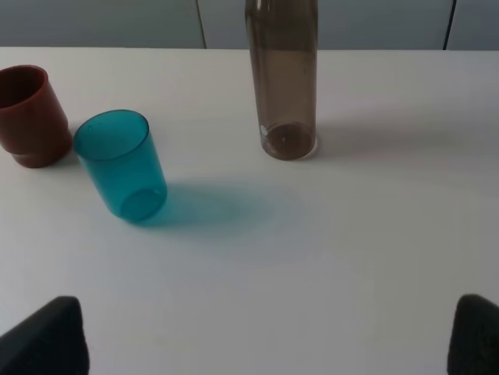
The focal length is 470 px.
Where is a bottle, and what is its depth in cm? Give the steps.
Position in the image: (281, 79)
Endpoints: (253, 80), (316, 80)
Size in pixels = 316 - 253 = 63 px
True size: about 5.9 cm
Distance = focal length * true size / size in pixels = 470 * 5.9 / 63 = 44.0 cm
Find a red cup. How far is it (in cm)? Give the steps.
Position in the image: (27, 117)
Endpoints: (36, 66), (36, 167)
Size in pixels = 167 - 66 = 101 px
True size: about 11.0 cm
Distance = focal length * true size / size in pixels = 470 * 11.0 / 101 = 51.2 cm
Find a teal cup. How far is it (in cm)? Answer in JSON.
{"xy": [120, 164], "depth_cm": 41.4}
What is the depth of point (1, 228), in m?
0.49
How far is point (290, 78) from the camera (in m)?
0.43
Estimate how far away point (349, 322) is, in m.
0.39
